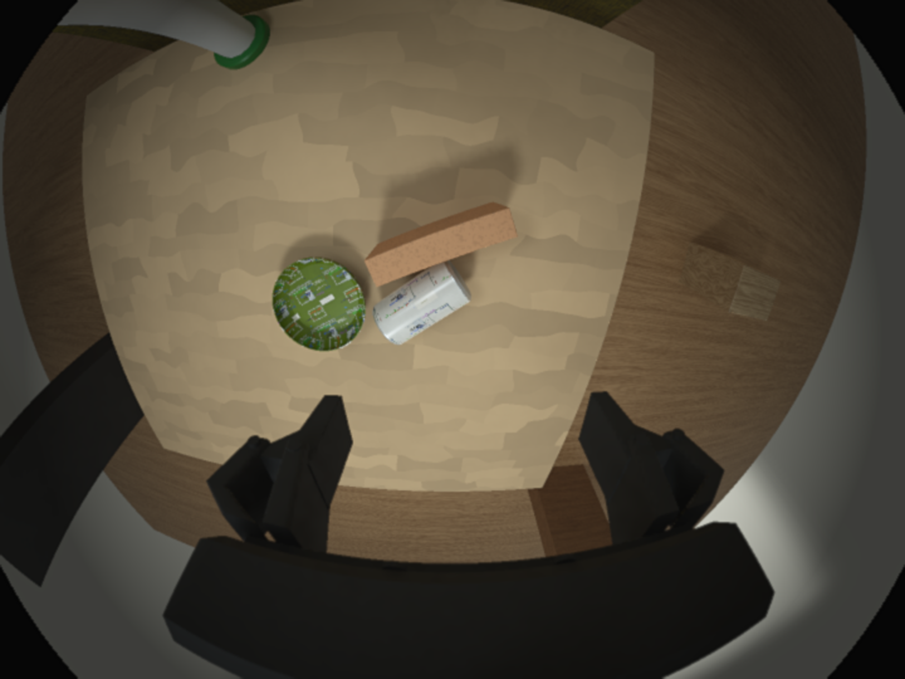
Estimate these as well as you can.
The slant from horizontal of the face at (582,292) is 0 degrees.
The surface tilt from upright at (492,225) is 90 degrees.
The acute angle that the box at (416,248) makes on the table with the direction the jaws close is 19 degrees.
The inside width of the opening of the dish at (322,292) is 14 cm.
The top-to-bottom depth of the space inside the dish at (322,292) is 3 cm.
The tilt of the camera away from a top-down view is 29 degrees.
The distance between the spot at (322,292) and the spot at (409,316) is 15 cm.
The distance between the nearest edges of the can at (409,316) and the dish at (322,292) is 1 cm.
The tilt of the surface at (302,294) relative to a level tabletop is 0 degrees.
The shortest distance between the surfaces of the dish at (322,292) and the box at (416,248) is 4 cm.
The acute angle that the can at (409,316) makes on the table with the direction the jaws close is 32 degrees.
